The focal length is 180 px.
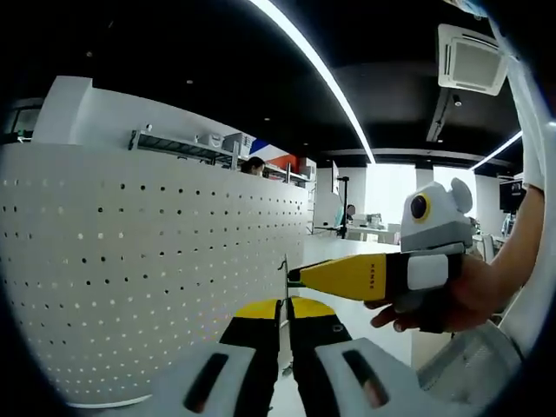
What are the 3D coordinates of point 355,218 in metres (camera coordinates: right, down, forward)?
(1.719, 0.143, 3.984)

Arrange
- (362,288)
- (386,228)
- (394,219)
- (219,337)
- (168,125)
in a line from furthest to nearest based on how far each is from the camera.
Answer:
1. (394,219)
2. (386,228)
3. (168,125)
4. (219,337)
5. (362,288)

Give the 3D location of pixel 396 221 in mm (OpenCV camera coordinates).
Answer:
(3432, 262, 4681)

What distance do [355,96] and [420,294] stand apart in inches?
130.66

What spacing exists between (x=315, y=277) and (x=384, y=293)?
1.63 inches

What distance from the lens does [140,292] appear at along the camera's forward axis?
0.155 meters

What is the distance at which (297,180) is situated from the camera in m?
4.257

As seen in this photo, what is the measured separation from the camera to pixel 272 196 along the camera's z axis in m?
0.357

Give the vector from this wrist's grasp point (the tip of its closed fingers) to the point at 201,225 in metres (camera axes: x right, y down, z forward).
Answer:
(-0.105, -0.033, 0.106)

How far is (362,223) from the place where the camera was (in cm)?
380.8

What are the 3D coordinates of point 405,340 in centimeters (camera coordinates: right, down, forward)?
(32.3, 33.4, 30.4)

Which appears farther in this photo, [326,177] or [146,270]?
[326,177]

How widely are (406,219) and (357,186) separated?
5.624 metres

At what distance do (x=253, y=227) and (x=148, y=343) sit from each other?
10.29 inches

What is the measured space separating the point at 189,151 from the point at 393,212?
5.337m

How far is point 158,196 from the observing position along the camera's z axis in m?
0.177

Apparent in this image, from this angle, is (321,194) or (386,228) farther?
(321,194)

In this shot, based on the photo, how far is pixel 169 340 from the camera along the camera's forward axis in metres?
0.178

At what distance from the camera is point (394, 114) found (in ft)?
8.919

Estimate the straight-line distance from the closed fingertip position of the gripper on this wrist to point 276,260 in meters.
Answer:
0.269

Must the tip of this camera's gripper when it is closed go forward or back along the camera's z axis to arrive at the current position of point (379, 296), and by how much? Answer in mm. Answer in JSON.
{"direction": "back", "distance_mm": 41}

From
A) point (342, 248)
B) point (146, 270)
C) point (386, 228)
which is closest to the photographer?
point (146, 270)

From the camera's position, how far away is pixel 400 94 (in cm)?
208.1

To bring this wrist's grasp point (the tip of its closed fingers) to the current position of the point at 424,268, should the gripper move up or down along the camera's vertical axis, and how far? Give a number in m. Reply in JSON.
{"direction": "up", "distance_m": 0.018}

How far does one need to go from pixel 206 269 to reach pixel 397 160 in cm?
599.5

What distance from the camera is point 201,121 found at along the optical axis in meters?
2.622
